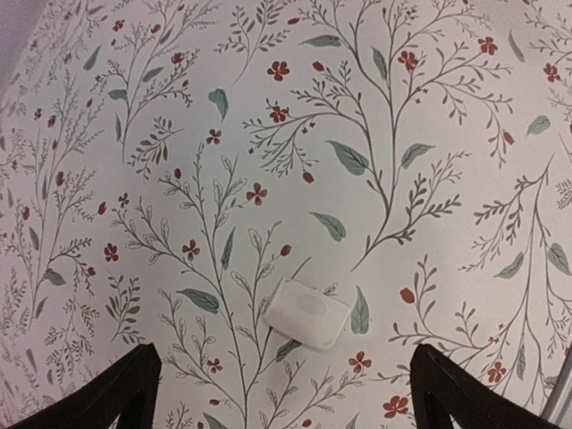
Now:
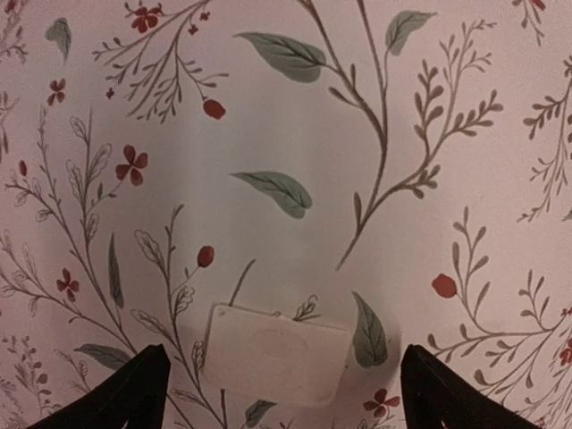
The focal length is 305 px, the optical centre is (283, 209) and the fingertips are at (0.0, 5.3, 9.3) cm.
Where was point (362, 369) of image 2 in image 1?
[353, 334]
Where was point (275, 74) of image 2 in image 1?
[342, 167]
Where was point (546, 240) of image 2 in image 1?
[478, 286]
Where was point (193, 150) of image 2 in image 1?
[293, 195]
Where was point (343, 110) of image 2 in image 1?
[371, 192]
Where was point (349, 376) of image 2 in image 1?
[344, 336]
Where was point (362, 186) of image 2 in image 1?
[372, 232]
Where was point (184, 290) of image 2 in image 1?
[268, 266]
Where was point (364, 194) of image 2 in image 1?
[372, 236]
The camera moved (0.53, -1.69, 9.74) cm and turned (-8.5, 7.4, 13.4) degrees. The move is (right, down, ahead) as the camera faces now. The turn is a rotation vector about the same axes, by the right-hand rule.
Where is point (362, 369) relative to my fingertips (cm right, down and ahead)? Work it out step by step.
In image 1: (353, 334)
Lens distortion: large, but it has little effect on this depth
Without the rotation = (353, 334) rotated by (8.5, -7.4, -13.4) degrees = (331, 268)
Disparity in y = 268 - 369 = -101 px
Pixels from centre = 268 - 209 = 59 px
Depth = (focal length × move down - pixels from centre × move ahead) / disparity = (305 × (-1.69) - 59 × 9.74) / (-101) = (-515.45 - 574.66) / (-101) = -1090.11 / (-101) = 10.8 cm
Right of the camera ≈ 3.2 cm
Down from the camera ≈ 6.4 cm
From the fingertips = (right, down, depth) - fingertips = (3.2, 6.4, 10.8) - (0.0, 5.3, 9.3) = (3.2, 1.1, 1.5) cm
Between the fingers? maybe
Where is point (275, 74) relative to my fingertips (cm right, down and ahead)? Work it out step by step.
In image 1: (342, 167)
Lens distortion: too large to triangulate
Depth by eye ≈ 9.3 cm
Right of the camera ≈ -0.2 cm
Down from the camera ≈ -4.4 cm
From the fingertips = (right, down, depth) - fingertips = (-0.2, -4.4, 9.3) - (0.0, 5.3, 9.3) = (-0.2, -9.7, 0.0) cm
Between the fingers? no
